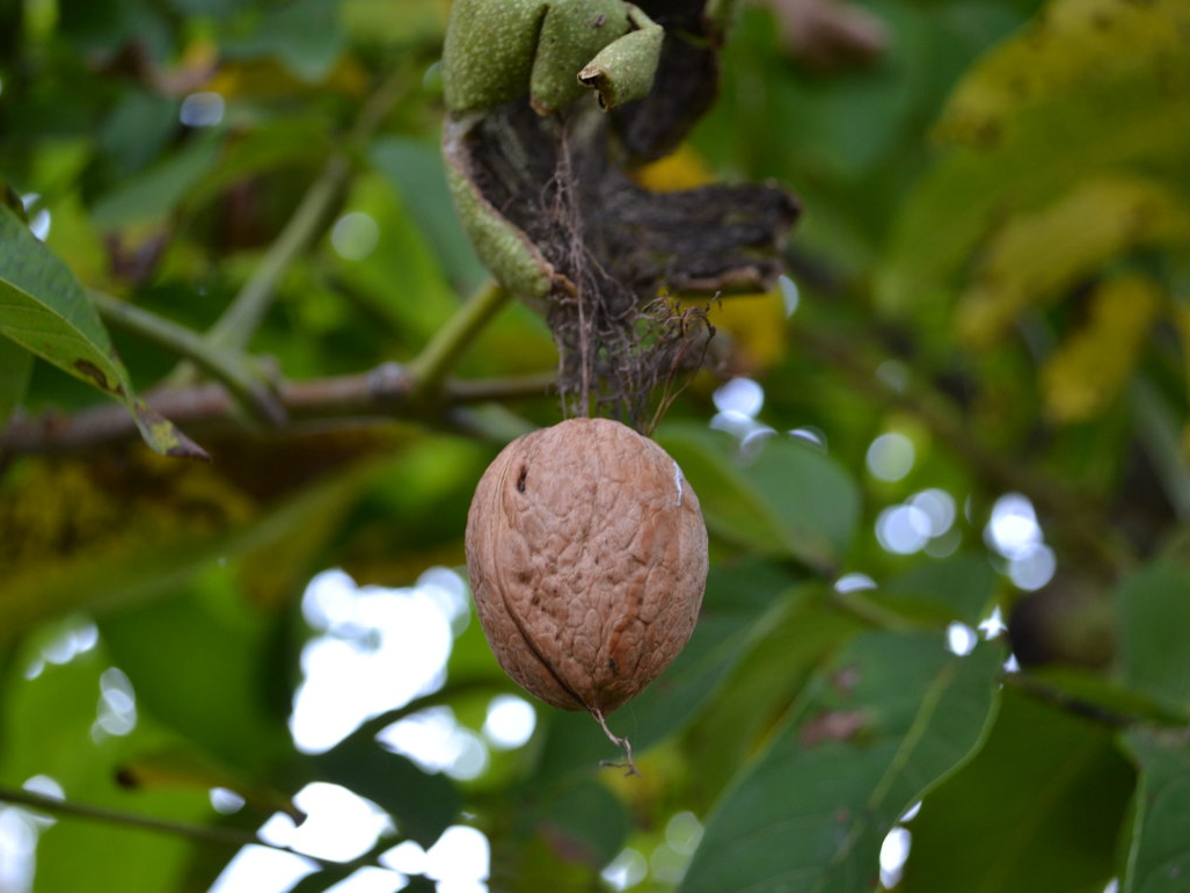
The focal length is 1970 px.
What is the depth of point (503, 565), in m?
0.259
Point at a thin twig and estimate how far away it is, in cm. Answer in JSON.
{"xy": [292, 399], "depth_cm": 33.4}
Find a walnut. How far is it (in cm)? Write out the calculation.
Position in the image: (584, 564)
Edges: (579, 419), (610, 737)
Size in pixels = √((610 − 579)² + (737 − 419)²) = 320 px
Physical size ≈ 4.2 cm
Distance = focal length × physical size / size in pixels = 1970 × 4.2 / 320 = 25.9 cm
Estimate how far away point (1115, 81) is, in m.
0.429
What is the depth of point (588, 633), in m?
0.257
